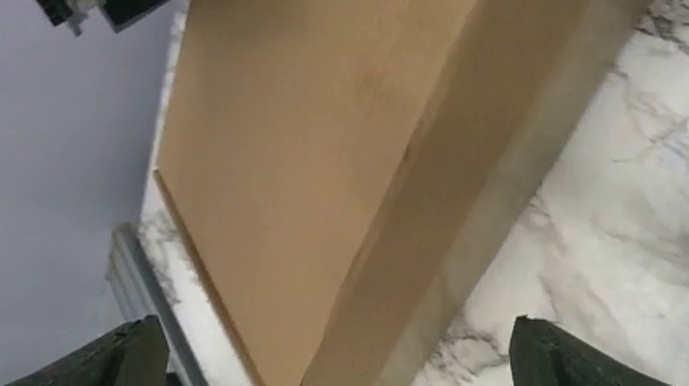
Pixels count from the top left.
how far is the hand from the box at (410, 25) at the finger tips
9.2 cm
